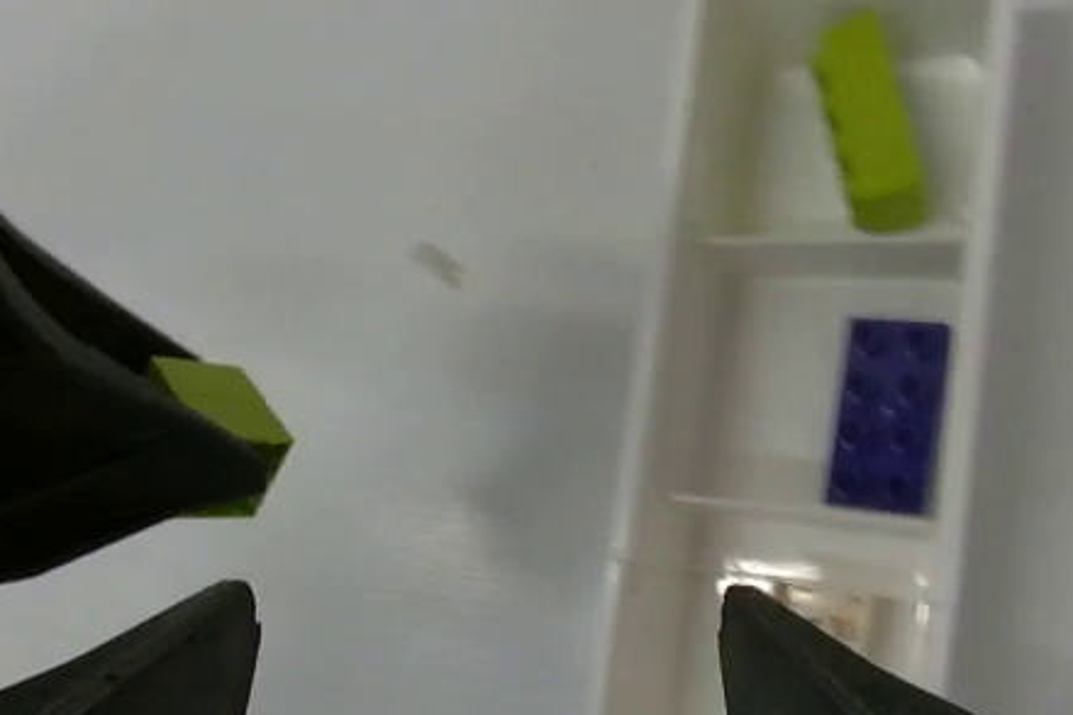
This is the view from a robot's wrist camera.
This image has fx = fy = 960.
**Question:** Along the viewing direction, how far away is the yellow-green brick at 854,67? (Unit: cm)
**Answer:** It's about 30.7 cm away.

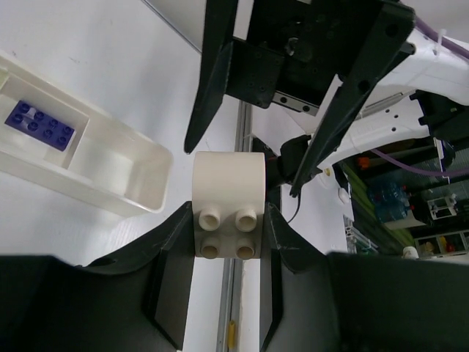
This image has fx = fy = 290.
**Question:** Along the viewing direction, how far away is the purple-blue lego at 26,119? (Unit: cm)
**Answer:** It's about 32.4 cm away.

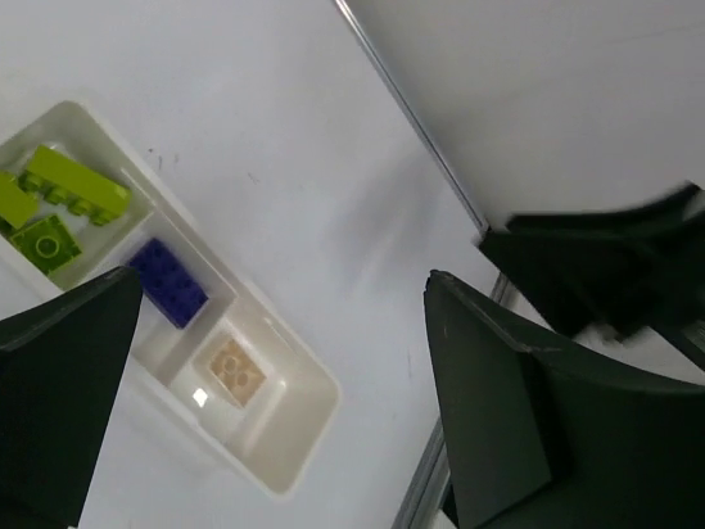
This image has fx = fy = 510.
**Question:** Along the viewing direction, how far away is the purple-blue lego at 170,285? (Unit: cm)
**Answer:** It's about 36.6 cm away.

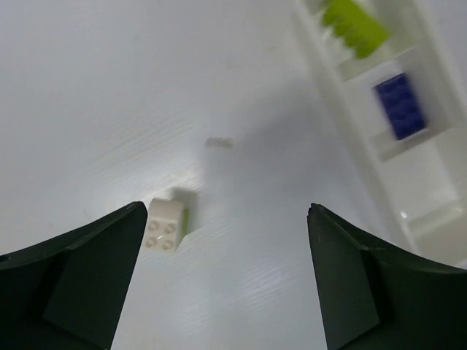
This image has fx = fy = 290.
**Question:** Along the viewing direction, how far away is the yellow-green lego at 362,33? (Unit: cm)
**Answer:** It's about 27.0 cm away.

